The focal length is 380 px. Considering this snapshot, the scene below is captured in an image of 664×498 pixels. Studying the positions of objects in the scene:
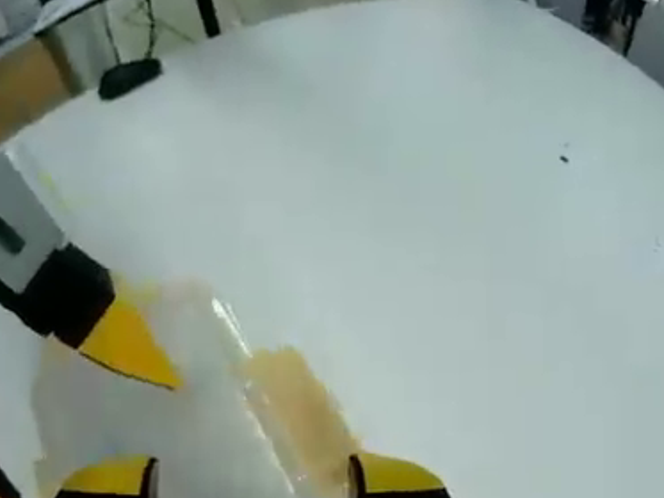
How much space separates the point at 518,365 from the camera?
214 mm

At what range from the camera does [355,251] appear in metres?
0.265

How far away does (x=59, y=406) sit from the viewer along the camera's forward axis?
19.0 centimetres

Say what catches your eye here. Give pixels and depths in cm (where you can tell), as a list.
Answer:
- table (474, 214): 28.7 cm
- latch (296, 402)
- container (191, 445): 18.4 cm

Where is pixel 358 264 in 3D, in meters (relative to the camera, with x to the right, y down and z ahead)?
(0.018, 0.010, 0.259)

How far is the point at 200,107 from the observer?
0.391 meters

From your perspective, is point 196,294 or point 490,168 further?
point 490,168

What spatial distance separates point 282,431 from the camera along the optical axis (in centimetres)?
19.2

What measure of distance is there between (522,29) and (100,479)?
850 mm

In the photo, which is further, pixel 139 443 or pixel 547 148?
pixel 547 148

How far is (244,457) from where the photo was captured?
0.182 m

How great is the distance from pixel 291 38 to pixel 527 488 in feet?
1.942

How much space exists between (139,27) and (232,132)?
716mm

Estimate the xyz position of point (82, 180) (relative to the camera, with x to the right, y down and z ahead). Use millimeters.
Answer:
(-254, -78, 327)

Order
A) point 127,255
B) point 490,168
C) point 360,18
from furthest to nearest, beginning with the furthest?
1. point 360,18
2. point 490,168
3. point 127,255

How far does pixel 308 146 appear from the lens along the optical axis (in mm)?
336

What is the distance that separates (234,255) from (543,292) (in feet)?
0.753

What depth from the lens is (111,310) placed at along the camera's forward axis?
95mm
